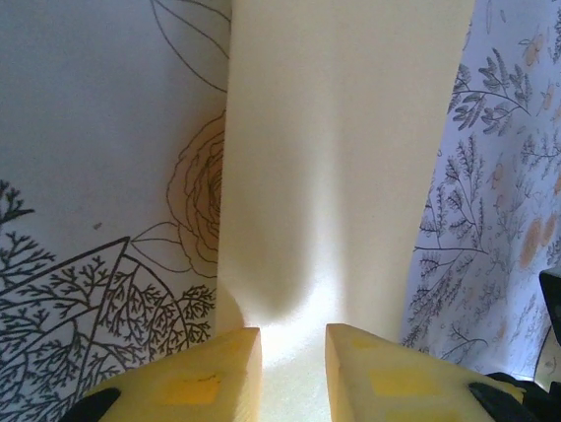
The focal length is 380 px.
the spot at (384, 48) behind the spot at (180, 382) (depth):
4.2cm.
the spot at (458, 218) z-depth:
17.8cm.
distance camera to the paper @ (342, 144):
11.1cm.
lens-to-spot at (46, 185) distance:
6.6cm.
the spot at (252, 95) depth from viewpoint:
8.8cm.
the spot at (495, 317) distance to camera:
26.0cm.
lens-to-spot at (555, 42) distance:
20.7cm.
